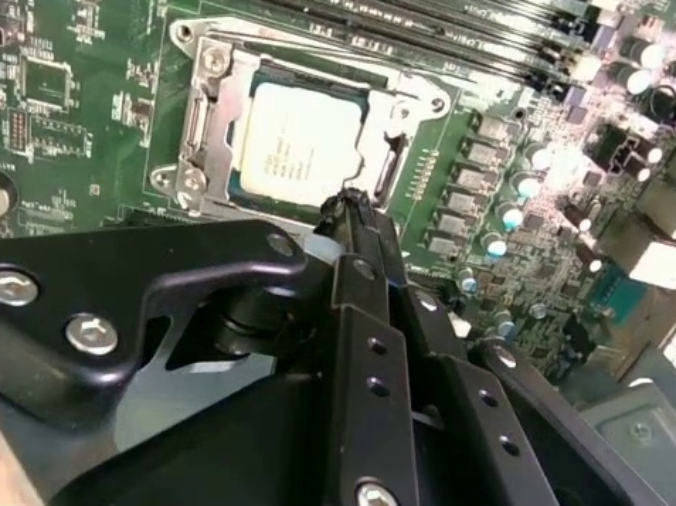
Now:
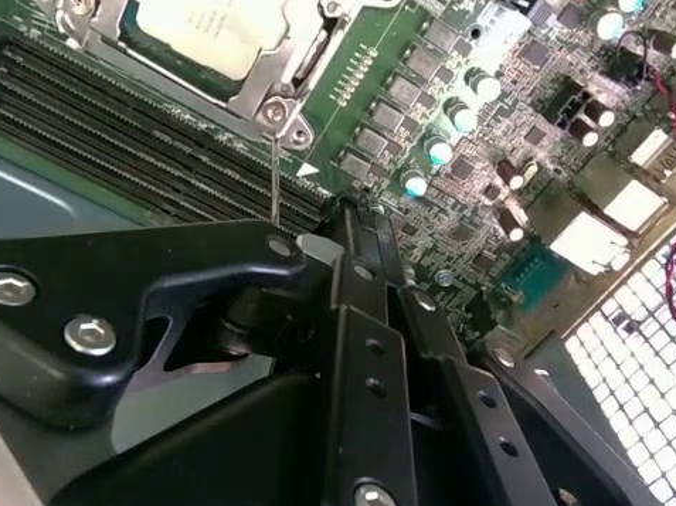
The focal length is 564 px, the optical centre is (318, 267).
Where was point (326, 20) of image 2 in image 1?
[392, 142]
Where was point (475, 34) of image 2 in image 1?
[519, 115]
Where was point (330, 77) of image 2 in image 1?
[404, 181]
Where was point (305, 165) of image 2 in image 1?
hidden
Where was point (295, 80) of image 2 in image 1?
[377, 193]
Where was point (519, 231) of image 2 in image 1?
[597, 262]
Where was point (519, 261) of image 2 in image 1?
[602, 282]
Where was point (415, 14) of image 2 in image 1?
[464, 114]
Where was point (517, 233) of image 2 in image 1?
[596, 263]
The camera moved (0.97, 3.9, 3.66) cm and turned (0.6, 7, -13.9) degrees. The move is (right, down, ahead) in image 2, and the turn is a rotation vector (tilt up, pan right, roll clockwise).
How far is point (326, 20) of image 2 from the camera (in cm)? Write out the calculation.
In image 1: (392, 142)
Lens distortion: small
Without the rotation = (392, 142) rotated by (-0.6, -7, 13.9) degrees = (350, 162)
Disparity in y = 162 - 20 = 142 px
Pixels from centre = 162 - 267 = -105 px
Depth = (focal length * move down - pixels from centre * move ahead) / disparity = (564 * 3.9 - (-105) * 3.66) / 142 = (2199.6 - (-384.3)) / 142 = 2583.9 / 142 = 18.2 cm
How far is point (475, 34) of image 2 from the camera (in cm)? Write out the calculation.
In image 1: (519, 115)
Lens distortion: small
Without the rotation = (519, 115) rotated by (-0.6, -7, 13.9) degrees = (473, 169)
Disparity in y = 169 - 34 = 135 px
Pixels from centre = 169 - 267 = -98 px
Depth = (focal length * move down - pixels from centre * move ahead) / disparity = (564 * 3.9 - (-98) * 3.66) / 135 = (2199.6 - (-358.68)) / 135 = 2558.28 / 135 = 19.0 cm
